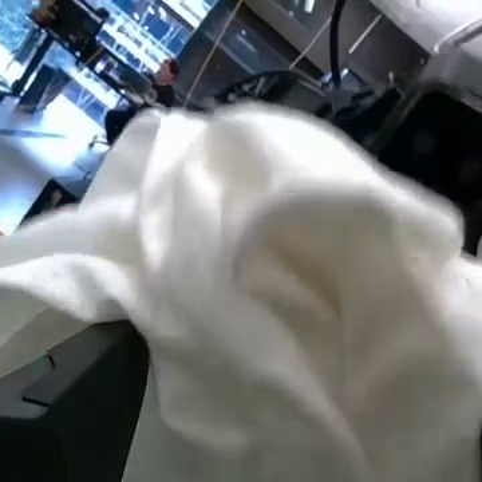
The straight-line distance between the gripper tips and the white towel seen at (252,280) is 0.035 meters.
